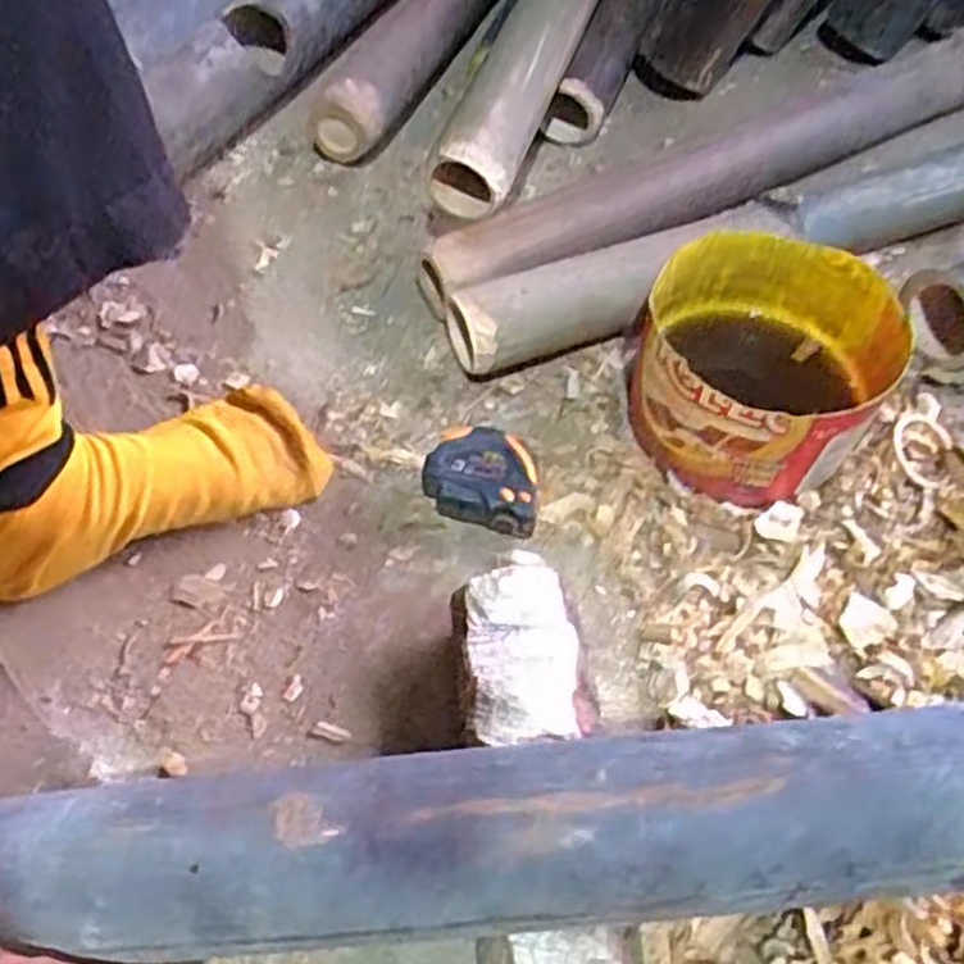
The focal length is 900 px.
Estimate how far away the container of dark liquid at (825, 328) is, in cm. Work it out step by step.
Endpoints: (630, 365), (908, 365)
Physical span ~ 17.3 cm
Span in the image = 908 - 630 = 278 px
Depth = focal length * physical span / span in the image = 900 * 17.3 / 278 = 56.0 cm
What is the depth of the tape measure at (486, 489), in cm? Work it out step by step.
Endpoints: (421, 482), (537, 482)
Physical span ~ 7.2 cm
Span in the image = 537 - 421 = 116 px
Depth = focal length * physical span / span in the image = 900 * 7.2 / 116 = 55.9 cm
